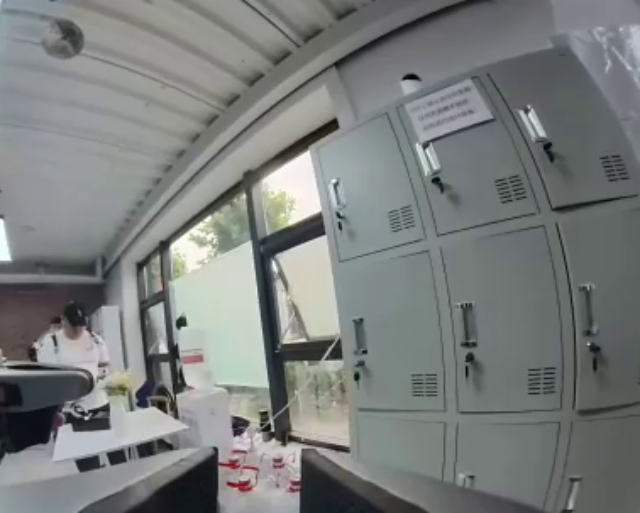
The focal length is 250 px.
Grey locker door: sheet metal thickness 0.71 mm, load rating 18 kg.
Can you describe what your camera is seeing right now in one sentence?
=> A room with a bank of grey metal lockers on the right, tall windows along the wall, clear bottles with red on the floor, and a person in a white top and dark cap near a white table on the left.
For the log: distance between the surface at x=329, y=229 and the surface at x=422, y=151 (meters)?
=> Somewhere around 0.36m.
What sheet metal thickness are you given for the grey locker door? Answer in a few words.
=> 0.71 mm
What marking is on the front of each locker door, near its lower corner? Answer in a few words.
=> Small horizontal vent slots
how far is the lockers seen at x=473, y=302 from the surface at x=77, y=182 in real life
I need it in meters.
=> Around 3.09m.
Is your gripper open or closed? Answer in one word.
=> Open
